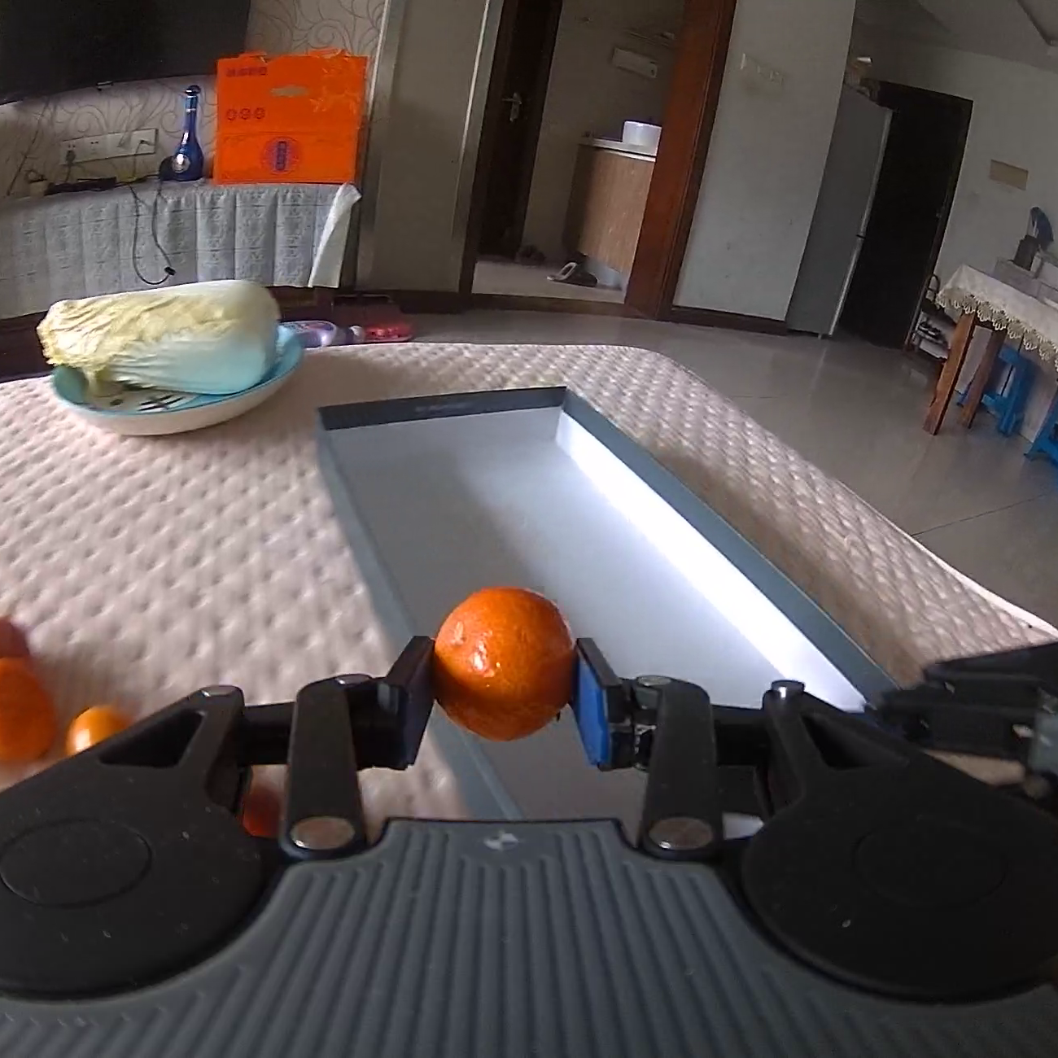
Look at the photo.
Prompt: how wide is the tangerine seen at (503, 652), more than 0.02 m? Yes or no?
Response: yes

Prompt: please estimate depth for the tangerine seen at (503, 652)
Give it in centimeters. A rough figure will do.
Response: 13 cm

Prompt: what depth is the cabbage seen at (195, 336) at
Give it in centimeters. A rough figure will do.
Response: 37 cm

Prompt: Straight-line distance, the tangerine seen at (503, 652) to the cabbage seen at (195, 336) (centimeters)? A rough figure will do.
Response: 35 cm

